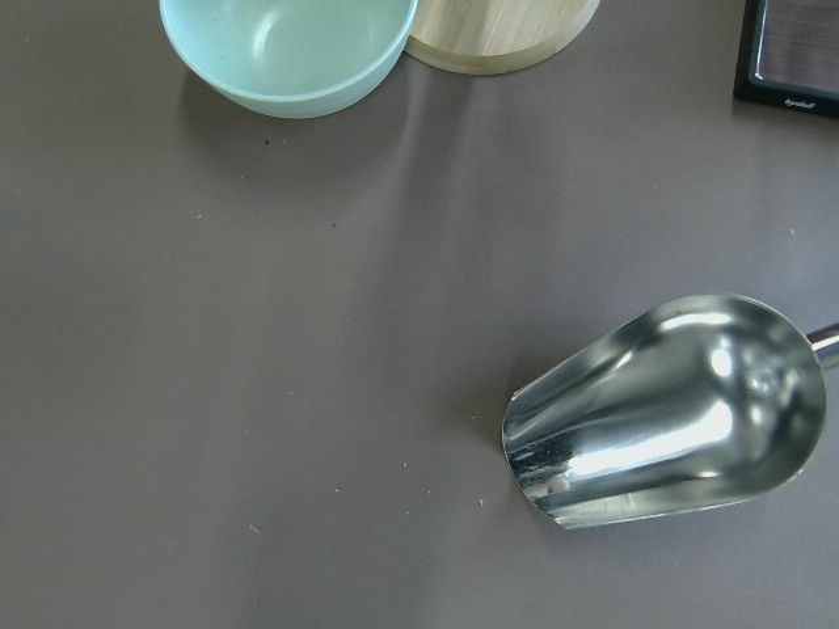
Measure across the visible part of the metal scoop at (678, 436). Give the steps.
Real size ≈ 9.9 cm
Endpoints: (658, 307), (690, 510)
Size in pixels = sqrt((690 - 658)^2 + (510 - 307)^2) = 206 px
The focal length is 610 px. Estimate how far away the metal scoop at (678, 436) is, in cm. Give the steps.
Distance = focal length * real size / size in pixels = 610 * 9.9 / 206 = 29.3 cm
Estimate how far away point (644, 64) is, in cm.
35.8
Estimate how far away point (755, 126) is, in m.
0.348
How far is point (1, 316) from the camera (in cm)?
34.2
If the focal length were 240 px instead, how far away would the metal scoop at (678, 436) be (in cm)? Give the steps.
Distance = focal length * real size / size in pixels = 240 * 9.9 / 206 = 11.5 cm
